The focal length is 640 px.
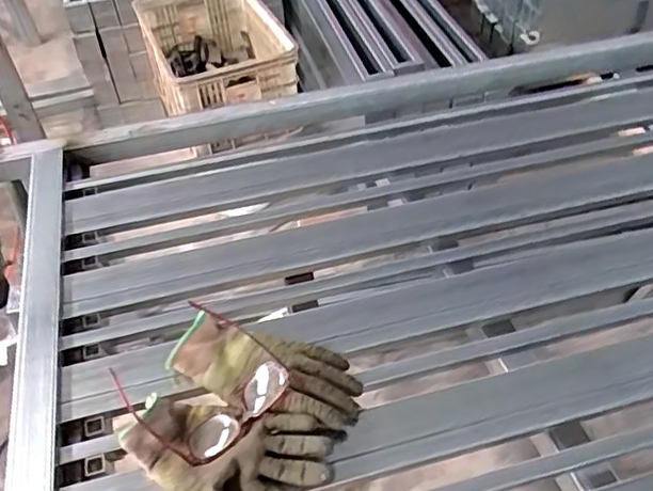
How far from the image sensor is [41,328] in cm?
86.7

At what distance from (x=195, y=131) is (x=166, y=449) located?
0.63 m

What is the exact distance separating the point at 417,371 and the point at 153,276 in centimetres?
40.2

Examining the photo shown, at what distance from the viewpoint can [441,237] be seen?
953 millimetres

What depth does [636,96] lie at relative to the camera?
117.6 cm

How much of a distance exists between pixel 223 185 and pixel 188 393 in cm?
38.3

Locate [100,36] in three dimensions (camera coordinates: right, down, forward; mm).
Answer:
(-787, -727, 2222)

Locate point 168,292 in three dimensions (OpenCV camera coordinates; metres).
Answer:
(-0.223, 0.067, 0.896)

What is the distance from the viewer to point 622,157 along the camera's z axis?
1077mm

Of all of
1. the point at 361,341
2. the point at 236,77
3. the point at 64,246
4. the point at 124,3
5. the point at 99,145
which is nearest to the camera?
the point at 361,341

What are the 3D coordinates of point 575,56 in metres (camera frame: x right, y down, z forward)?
(0.495, -0.376, 1.265)

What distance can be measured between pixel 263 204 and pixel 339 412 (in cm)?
41.1

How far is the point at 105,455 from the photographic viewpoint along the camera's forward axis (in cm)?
74.8

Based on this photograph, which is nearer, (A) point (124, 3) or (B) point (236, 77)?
(B) point (236, 77)

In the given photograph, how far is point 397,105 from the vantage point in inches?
49.20

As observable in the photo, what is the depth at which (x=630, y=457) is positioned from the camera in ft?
2.33

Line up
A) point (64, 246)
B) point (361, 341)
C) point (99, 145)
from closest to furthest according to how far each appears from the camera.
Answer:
point (361, 341), point (64, 246), point (99, 145)

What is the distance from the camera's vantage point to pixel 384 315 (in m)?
0.86

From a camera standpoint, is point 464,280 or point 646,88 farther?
point 646,88

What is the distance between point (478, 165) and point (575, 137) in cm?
19.3

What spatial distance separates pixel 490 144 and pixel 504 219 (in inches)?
6.49

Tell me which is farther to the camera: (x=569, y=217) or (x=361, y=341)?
(x=569, y=217)

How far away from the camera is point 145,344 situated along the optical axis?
852mm
